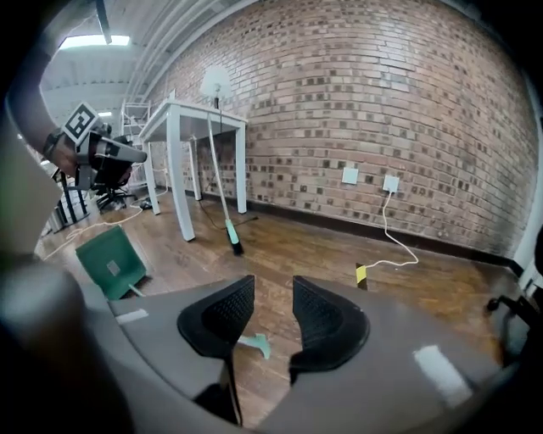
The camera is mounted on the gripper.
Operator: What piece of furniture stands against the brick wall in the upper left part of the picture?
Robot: A white table
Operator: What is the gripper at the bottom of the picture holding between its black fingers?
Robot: Nothing
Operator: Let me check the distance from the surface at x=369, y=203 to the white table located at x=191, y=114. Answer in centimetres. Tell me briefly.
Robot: About 112.0 cm.
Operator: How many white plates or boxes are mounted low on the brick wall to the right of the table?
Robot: There are two of them.
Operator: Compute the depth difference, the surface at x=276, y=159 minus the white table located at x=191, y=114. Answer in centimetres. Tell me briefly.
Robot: Close to 38.7 cm.
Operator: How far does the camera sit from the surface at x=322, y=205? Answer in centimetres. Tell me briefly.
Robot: Its depth is about 82.5 cm.
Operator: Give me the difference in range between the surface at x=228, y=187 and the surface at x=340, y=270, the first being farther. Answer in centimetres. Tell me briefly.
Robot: Estimated 67.9 cm.
